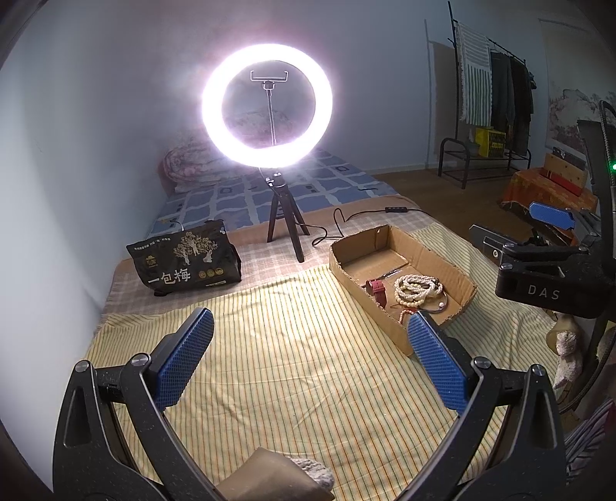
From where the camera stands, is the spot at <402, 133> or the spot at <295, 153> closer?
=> The spot at <295, 153>.
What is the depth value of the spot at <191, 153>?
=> 3.4 ft.
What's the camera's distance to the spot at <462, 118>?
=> 4.8 ft.
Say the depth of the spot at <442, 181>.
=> 5.9 ft.
